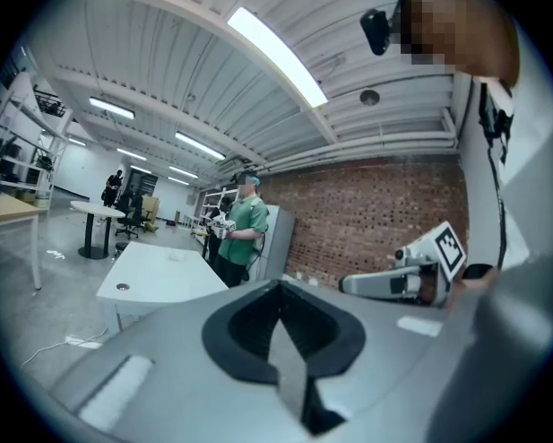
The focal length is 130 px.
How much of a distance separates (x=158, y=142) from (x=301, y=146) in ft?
13.208

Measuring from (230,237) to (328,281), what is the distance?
5.123 ft

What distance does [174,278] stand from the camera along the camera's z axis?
1.867 ft

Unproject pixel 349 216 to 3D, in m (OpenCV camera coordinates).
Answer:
(1.054, -0.066, 1.822)

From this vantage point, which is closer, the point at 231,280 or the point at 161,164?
the point at 231,280

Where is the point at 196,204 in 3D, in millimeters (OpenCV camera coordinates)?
(-3475, -702, 5348)

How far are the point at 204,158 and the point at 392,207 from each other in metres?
4.778

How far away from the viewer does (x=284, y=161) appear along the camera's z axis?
245.6cm

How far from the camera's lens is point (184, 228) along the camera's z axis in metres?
5.143

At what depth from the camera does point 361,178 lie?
1.770m

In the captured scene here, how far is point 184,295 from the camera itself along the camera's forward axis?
47.3cm

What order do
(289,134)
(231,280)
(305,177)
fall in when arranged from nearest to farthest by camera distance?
1. (231,280)
2. (289,134)
3. (305,177)

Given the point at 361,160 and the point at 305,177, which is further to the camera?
the point at 305,177

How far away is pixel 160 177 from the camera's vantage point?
4300 mm

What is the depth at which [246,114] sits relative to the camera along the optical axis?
1824 mm

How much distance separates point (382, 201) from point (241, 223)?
178.3cm

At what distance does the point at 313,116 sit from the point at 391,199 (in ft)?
4.909

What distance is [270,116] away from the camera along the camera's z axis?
1.797 m

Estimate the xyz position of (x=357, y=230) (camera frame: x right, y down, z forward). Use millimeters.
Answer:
(1115, 125, 1709)

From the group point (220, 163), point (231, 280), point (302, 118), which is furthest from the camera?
point (220, 163)

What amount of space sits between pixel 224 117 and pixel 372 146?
243.7cm

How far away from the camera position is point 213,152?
252.9cm

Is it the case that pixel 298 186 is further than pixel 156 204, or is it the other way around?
pixel 156 204
